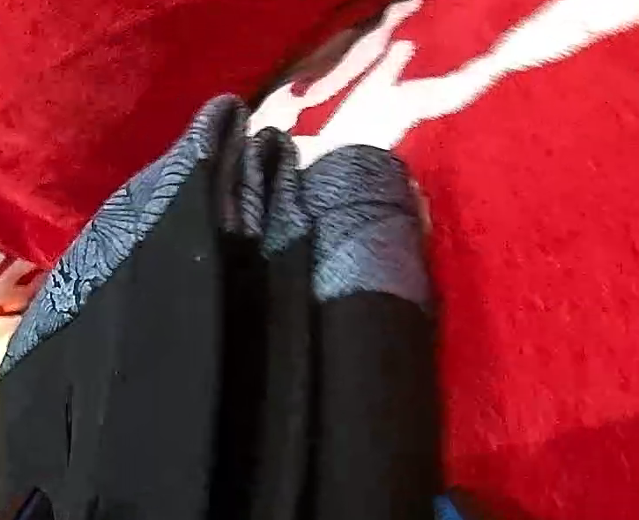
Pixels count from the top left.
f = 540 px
Question: How far is the point at x=224, y=132 beyond the pants at x=250, y=454 as seen from the camera (cm)?
Answer: 4.2

Question: Find the distance between the point at x=21, y=50 and the pants at x=250, y=454. Answer in cm.
Answer: 29.0

Question: Estimate how far from the lens the point at x=325, y=260 is. Answer in cm.
Answer: 13.6

Question: How far is the point at x=238, y=199 located from the point at x=531, y=26 (cm)?
Answer: 12.3

Question: Which is the closer of the two, the point at x=238, y=199 or the point at x=21, y=50?
Answer: point at x=238, y=199

Question: Depth-wise, the point at x=227, y=169 or the point at x=531, y=26: which comes first?
Answer: point at x=227, y=169

Question: How far away from the viewer does the point at x=379, y=188 sit (cm)?
Answer: 15.1

